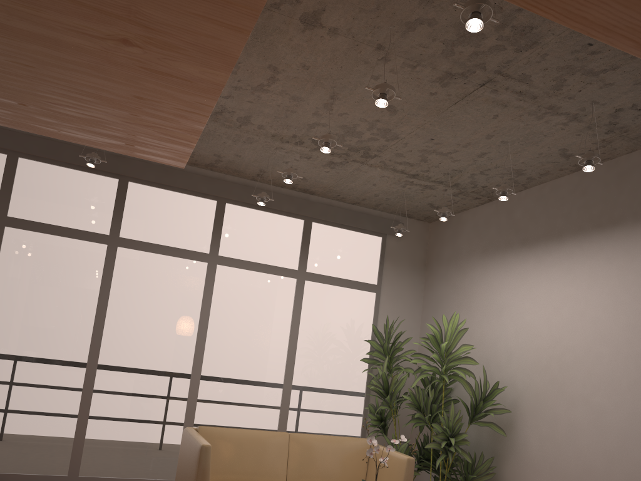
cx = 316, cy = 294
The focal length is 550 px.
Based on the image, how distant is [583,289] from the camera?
458 centimetres

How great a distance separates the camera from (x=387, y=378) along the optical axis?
5.61 meters

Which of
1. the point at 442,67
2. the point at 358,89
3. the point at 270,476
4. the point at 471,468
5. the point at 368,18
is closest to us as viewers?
the point at 368,18

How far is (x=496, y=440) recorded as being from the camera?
525 centimetres

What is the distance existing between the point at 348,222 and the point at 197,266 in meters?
1.85

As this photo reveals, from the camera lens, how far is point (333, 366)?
6364 millimetres

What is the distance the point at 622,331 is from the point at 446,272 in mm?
2502

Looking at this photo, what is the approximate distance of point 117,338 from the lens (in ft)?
18.2

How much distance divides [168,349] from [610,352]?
4.06 metres

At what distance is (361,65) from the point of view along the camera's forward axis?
358cm

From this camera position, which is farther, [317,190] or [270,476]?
[317,190]

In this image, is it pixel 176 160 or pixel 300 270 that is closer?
pixel 176 160

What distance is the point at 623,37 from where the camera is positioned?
206 cm

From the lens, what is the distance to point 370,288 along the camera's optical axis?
21.7 feet

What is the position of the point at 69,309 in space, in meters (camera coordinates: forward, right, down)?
(5.39, -2.41, 0.15)

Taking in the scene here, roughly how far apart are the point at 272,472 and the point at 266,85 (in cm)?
311

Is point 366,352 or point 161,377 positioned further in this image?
point 366,352

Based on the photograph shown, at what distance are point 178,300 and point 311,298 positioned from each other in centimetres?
149

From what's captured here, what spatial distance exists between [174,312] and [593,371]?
12.9 feet

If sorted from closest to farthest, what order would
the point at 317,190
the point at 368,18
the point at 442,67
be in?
the point at 368,18 < the point at 442,67 < the point at 317,190

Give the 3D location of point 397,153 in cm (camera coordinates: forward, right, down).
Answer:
(492, 73, -126)

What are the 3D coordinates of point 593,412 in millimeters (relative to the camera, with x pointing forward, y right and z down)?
(4294, 2154, 918)

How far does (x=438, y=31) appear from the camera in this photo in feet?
10.3
